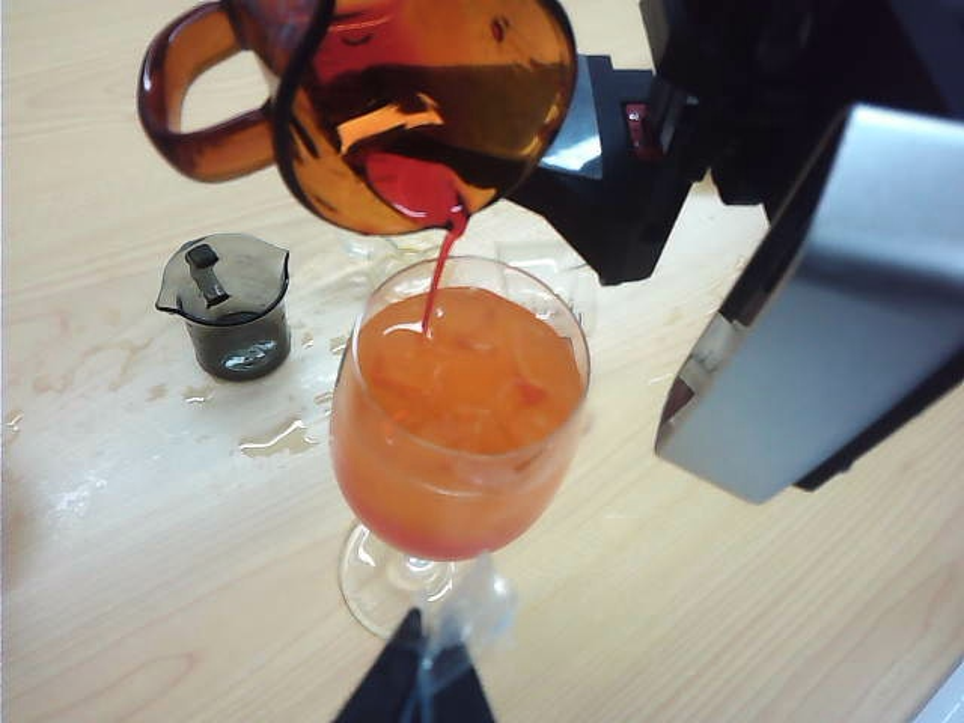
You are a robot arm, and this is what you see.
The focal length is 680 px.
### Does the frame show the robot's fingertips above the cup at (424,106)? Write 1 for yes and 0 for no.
0

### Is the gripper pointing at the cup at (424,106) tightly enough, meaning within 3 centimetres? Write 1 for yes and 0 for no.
0

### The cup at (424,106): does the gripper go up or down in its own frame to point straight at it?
Up

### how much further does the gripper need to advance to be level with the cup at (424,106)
Approximately 0.087 metres

